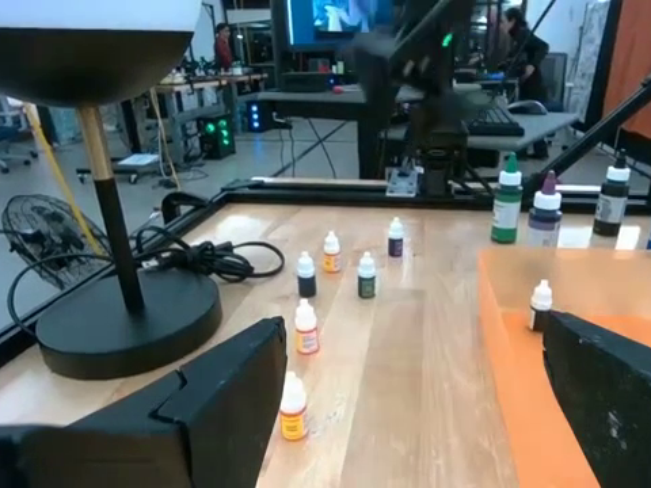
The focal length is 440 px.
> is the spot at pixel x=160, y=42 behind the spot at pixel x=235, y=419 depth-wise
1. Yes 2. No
1
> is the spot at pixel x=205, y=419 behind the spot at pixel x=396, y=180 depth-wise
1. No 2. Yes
1
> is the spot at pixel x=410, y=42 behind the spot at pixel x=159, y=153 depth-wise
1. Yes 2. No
2
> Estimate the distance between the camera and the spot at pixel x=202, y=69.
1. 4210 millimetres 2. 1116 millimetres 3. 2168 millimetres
1
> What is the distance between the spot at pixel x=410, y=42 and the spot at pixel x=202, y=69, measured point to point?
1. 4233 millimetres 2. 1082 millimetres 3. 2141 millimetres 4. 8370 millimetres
1
